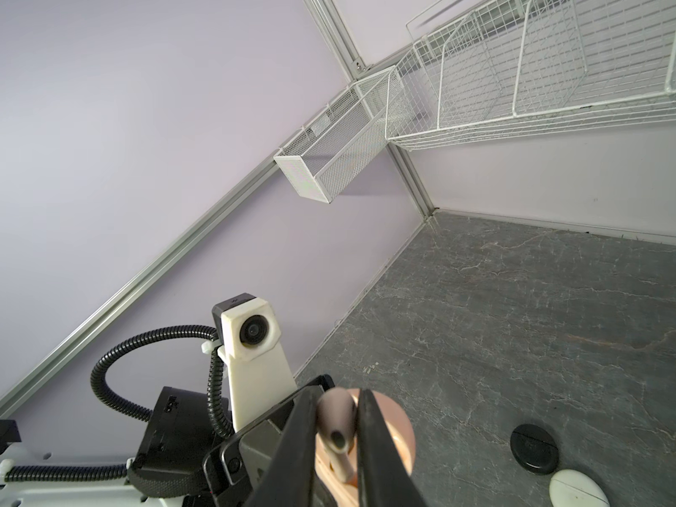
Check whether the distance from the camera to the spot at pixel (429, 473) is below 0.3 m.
no
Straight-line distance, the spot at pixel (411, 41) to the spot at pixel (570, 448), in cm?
62.8 cm
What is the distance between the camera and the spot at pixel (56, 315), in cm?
49.9 cm
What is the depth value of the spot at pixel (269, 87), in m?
0.599 m
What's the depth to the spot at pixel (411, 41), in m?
0.521 m
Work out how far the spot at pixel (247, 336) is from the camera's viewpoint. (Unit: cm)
19.5 cm
